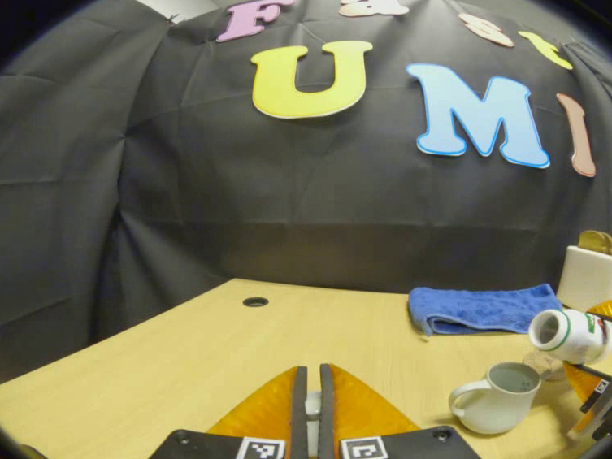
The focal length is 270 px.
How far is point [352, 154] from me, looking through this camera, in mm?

611 mm.

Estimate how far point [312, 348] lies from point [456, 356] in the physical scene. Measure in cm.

23.0 cm.

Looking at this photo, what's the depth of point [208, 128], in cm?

64.9 cm.

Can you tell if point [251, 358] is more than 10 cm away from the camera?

Yes.

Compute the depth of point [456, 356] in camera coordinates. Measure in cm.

30.0 cm.

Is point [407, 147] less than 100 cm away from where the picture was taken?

Yes.

